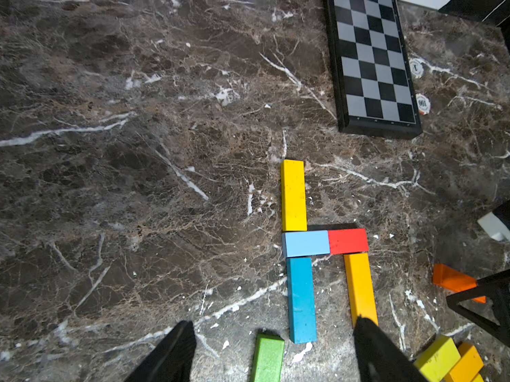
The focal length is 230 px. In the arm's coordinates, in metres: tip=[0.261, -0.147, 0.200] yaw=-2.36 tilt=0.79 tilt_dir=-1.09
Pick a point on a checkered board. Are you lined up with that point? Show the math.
Checkered board: at (371, 64)
Where the gripper would land if lowered vertically: (225, 290)
Error right in the picture ≈ 0.217 m
Error up in the picture ≈ 0.325 m
Picture right, in the arm's axes = (cos(yaw), sin(yaw)) = (cos(-2.36), sin(-2.36)) = (-0.710, -0.704)
Picture up, in the arm's axes = (-sin(yaw), cos(yaw)) = (0.704, -0.710)
Move = error right * picture right + error up * picture up = 0.217 * (-0.710, -0.704) + 0.325 * (0.704, -0.710) = (0.075, -0.384) m
Target = tip + move = (0.261, -0.147) + (0.075, -0.384) = (0.336, -0.531) m
Distance to move = sqrt(0.075^2 + (-0.384)^2) = 0.391 m
Lined up (within 0.02 m)? 0.391 >= 0.02, so no
